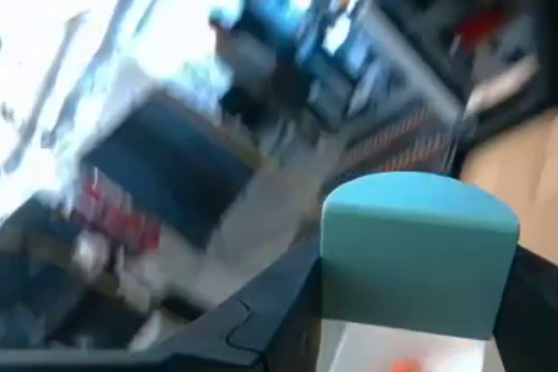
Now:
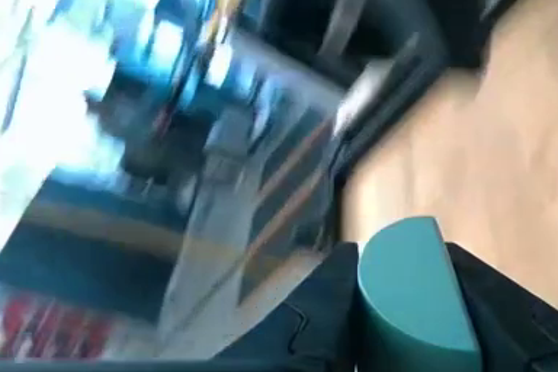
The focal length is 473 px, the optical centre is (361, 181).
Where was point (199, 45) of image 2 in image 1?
[329, 10]
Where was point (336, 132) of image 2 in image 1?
[470, 110]
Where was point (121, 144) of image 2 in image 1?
[229, 76]
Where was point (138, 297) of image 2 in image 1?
[195, 218]
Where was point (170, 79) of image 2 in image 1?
[294, 32]
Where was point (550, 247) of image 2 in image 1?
out of view
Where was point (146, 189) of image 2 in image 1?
[235, 125]
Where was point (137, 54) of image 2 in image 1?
[272, 0]
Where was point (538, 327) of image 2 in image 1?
on the gripper
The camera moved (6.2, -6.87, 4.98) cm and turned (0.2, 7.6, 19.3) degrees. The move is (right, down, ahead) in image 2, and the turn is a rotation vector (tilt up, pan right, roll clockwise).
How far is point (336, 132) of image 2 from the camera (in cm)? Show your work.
Match in image 1: (470, 110)
Lens distortion: small
With the camera's turn undone = (470, 110) rotated by (-0.2, -7.6, -19.3) degrees = (378, 92)
Shift in x = 378 - 336 = 42 px
Pixels from centre = 378 - 361 = 17 px
Depth = (focal length * move right - pixels from centre * move ahead) / shift = (473 * 6.2 - 17 * 4.98) / 42 = (2932.6 - 84.66) / 42 = 2847.94 / 42 = 67.8 cm
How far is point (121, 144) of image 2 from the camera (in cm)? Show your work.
Match in image 1: (229, 76)
Lens distortion: small
With the camera's turn undone = (229, 76) rotated by (-0.2, -7.6, -19.3) degrees = (130, 135)
Shift in x = 130 - 121 = 9 px, too small to triangulate
Depth ≈ 389.3 cm
